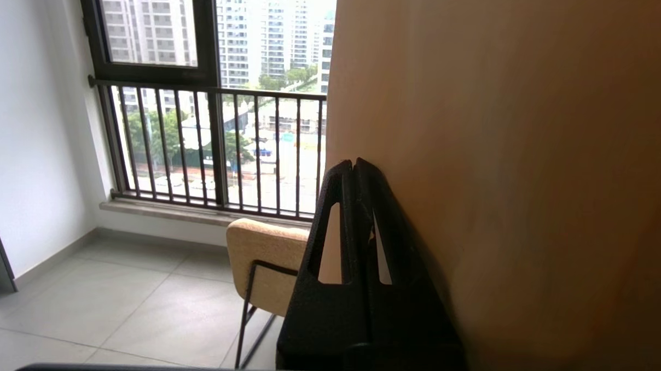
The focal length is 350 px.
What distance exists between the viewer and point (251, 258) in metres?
1.256

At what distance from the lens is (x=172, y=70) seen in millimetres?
2026

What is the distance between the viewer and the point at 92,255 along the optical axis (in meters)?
2.187

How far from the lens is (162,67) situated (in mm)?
2029

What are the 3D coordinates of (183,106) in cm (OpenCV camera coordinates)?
(-89.1, -47.8, 210.9)

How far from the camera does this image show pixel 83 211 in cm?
230.0

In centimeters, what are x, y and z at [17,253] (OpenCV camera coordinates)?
(-176.6, 38.2, 193.7)

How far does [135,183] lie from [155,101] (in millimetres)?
609

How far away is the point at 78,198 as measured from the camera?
2.244 m

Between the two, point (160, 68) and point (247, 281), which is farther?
point (160, 68)

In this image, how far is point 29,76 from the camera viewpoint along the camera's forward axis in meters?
1.866

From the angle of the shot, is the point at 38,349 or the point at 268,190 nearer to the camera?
the point at 38,349

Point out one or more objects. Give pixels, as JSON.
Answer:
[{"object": "fabric", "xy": [498, 168]}]

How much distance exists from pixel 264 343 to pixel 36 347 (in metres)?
1.053

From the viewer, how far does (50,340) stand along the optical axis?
1632 mm

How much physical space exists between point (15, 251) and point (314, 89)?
6.248 ft

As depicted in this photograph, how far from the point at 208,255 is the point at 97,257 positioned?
0.680m
